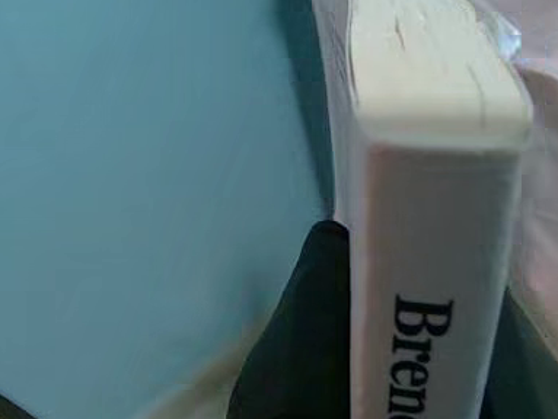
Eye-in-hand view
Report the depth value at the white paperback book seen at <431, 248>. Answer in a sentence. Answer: Along the camera's viewing axis, the white paperback book seen at <431, 248> is 2.2 inches out.
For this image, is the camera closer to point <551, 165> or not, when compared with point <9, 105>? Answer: Yes.
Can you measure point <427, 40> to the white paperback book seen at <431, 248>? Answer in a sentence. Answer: Going straight from point <427, 40> to the white paperback book seen at <431, 248> covers 1.0 inches.
